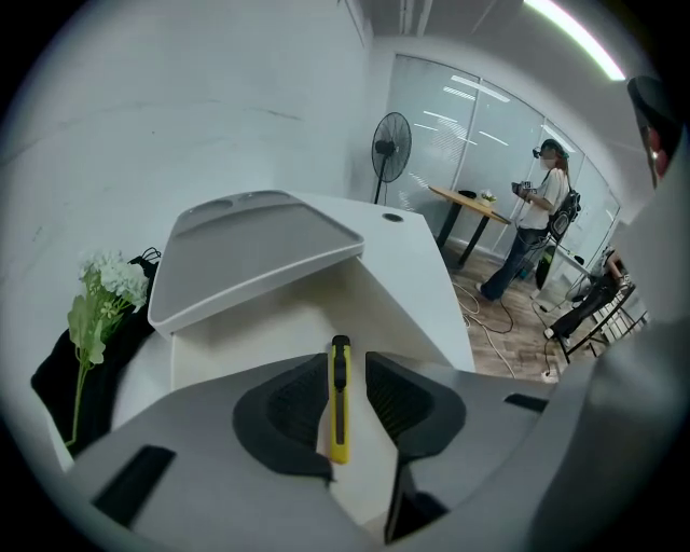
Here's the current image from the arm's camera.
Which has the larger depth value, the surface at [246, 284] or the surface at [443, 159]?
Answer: surface at [443, 159]
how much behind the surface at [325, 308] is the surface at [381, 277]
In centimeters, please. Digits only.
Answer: 5.4
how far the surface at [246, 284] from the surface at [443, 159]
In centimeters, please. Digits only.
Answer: 241.2
